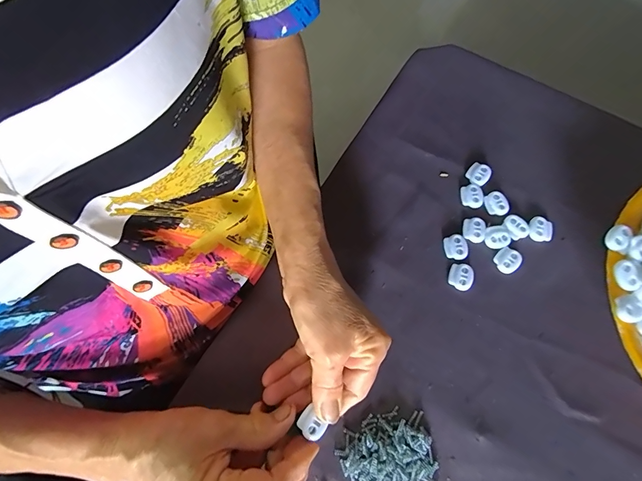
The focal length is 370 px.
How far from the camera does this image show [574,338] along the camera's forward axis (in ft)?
0.972

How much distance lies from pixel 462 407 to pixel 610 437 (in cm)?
10.7

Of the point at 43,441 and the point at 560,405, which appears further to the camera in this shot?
the point at 560,405

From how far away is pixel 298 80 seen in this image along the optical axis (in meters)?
0.285

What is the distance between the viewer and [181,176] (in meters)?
0.195

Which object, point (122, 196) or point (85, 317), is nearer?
point (122, 196)

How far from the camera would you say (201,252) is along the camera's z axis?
0.245 m

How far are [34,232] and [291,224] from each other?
0.452 feet

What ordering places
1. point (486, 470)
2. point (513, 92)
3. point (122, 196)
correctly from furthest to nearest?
point (513, 92), point (486, 470), point (122, 196)

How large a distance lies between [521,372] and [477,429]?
0.057 metres

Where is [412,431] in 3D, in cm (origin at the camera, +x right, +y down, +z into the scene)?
(6.7, 13.9, 27.1)

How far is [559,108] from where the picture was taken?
355mm

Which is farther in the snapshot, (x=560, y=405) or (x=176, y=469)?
(x=560, y=405)

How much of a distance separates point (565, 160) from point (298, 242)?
0.268 metres

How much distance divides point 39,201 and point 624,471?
0.391 m

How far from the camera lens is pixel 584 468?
0.874 feet

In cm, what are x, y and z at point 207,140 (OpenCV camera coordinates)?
(-6.0, -5.3, 19.5)

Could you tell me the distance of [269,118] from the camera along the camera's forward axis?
27.3 centimetres

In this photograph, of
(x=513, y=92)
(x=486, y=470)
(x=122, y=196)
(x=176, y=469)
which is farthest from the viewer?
(x=513, y=92)

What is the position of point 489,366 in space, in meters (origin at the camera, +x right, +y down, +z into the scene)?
(0.133, 0.099, 0.293)

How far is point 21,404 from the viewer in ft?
0.806

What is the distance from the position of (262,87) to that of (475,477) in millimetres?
323

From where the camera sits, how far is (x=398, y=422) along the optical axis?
27.5cm
